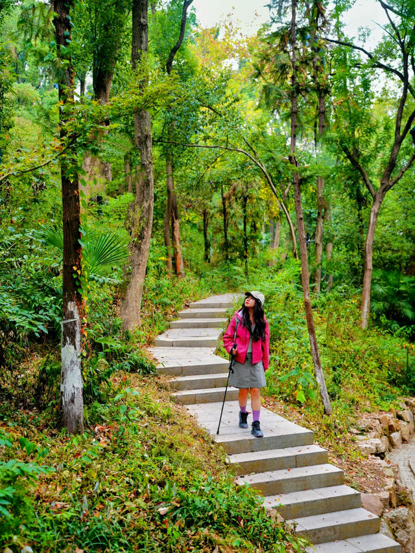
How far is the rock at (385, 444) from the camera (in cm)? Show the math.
Edges: (382, 436), (388, 451)
True size: about 31.7 cm
Apparent size = sqrt((388 - 382)^2 + (451 - 436)^2) = 16 px
Focal length: about 420 px
Distance = focal length * true size / apparent size = 420 * 31.7 / 16 = 832.1 cm
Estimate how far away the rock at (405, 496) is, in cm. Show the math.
Edges: (398, 484), (398, 506)
True size: about 35.3 cm
Apparent size = 506 - 484 = 22 px
Distance = focal length * true size / apparent size = 420 * 35.3 / 22 = 673.9 cm
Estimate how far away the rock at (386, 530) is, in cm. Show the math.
Edges: (382, 520), (393, 539)
True size: about 28.6 cm
Apparent size = sqrt((393 - 382)^2 + (539 - 520)^2) = 22 px
Distance = focal length * true size / apparent size = 420 * 28.6 / 22 = 546.0 cm
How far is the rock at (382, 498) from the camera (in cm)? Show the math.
Edges: (379, 491), (389, 507)
True size: about 26.3 cm
Apparent size = sqrt((389 - 379)^2 + (507 - 491)^2) = 19 px
Distance = focal length * true size / apparent size = 420 * 26.3 / 19 = 581.4 cm
